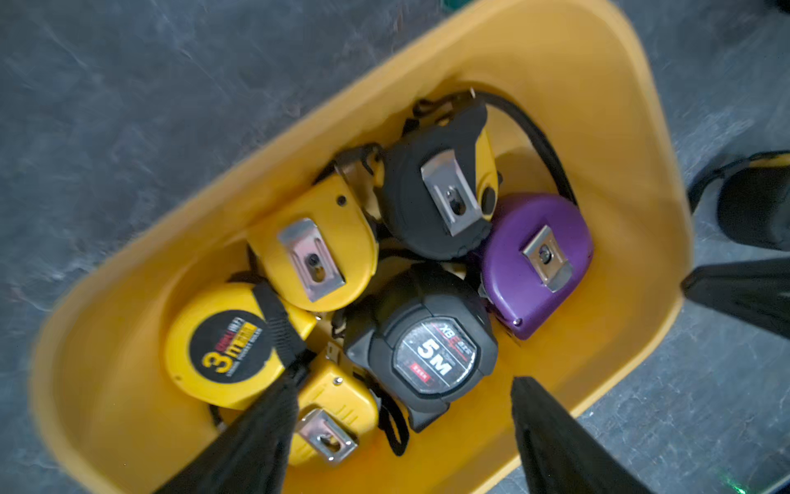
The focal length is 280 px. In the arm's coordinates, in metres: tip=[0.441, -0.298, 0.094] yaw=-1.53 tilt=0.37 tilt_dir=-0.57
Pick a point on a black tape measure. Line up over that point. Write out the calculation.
Black tape measure: pixel (418, 335)
Where the gripper would land: (379, 341)
Gap right in the image ~ 0.018 m
Gap up in the image ~ 0.002 m
Image right, in the arm's axes = (cos(yaw), sin(yaw)) = (cos(-1.53), sin(-1.53)) = (0.041, -0.999)
Image up, in the arm's axes = (-sin(yaw), cos(yaw)) = (0.999, 0.041)
Move = gap right * image right + gap up * image up = 0.018 * (0.041, -0.999) + 0.002 * (0.999, 0.041) = (0.003, -0.018) m
Target = tip + move = (0.441, -0.298) + (0.003, -0.018) = (0.444, -0.316) m
Length of the move = sqrt(0.003**2 + (-0.018)**2) = 0.018 m
Lined up before the move (within 0.02 m)? 0.018 < 0.02, so yes
